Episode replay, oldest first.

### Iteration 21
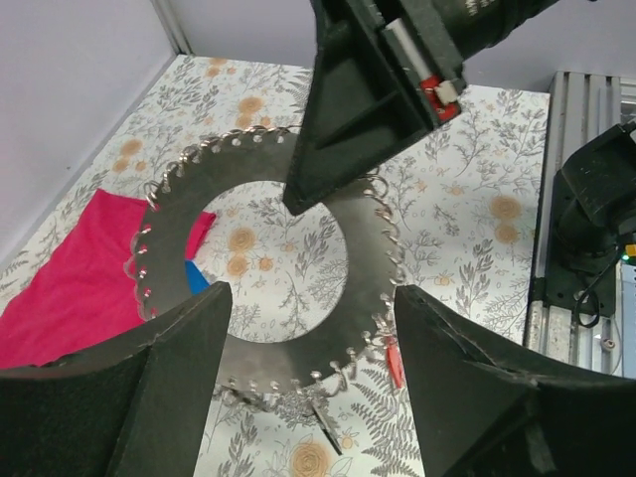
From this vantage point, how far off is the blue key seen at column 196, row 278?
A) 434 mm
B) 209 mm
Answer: B) 209 mm
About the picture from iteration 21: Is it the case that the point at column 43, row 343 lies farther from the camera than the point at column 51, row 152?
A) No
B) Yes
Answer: A) No

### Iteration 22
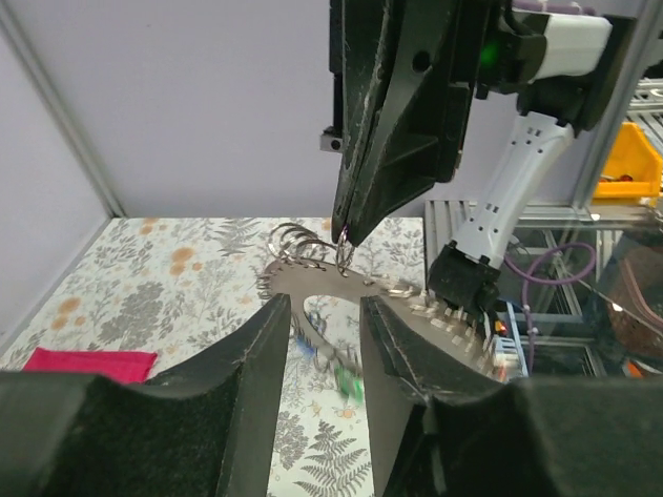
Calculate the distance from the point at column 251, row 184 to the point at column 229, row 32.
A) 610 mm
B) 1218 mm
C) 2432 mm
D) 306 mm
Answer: D) 306 mm
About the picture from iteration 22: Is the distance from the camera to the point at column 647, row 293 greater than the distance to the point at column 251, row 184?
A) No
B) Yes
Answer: A) No
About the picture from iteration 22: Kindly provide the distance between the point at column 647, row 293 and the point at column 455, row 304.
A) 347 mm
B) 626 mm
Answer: A) 347 mm
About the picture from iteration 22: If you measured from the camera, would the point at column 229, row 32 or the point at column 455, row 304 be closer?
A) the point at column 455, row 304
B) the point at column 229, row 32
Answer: A) the point at column 455, row 304
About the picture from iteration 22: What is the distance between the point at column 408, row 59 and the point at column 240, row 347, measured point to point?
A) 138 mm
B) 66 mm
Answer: A) 138 mm
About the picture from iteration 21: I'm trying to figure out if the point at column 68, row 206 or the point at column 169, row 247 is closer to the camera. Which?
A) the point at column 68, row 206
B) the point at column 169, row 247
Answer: B) the point at column 169, row 247
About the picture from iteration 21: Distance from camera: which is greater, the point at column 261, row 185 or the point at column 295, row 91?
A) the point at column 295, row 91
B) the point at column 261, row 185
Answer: A) the point at column 295, row 91
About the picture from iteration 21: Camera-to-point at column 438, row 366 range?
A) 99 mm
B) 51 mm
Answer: A) 99 mm
